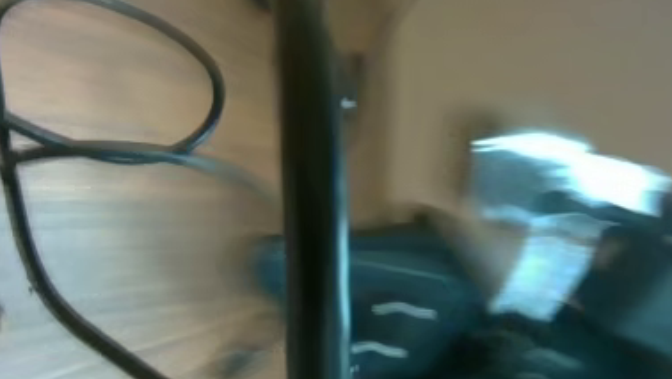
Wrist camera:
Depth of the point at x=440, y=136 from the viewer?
Roughly 89.7 centimeters
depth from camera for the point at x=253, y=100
Roughly 61.3 centimeters
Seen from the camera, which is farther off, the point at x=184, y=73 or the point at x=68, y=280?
The point at x=184, y=73
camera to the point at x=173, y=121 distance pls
Roughly 50.2 centimeters
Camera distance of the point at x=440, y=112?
Roughly 89.7 centimeters
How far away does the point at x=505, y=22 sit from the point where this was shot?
Roughly 85.8 centimeters
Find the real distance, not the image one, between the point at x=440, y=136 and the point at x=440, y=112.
Roughly 3.5 centimeters
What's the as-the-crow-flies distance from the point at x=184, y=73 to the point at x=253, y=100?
Roughly 11.1 centimeters
